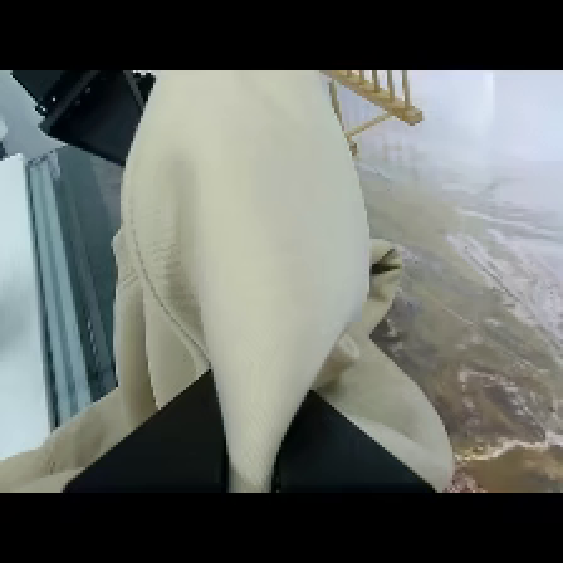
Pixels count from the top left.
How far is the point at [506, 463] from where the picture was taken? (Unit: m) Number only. 0.420
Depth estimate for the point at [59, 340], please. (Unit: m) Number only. 0.676
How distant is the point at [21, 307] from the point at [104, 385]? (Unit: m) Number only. 0.223
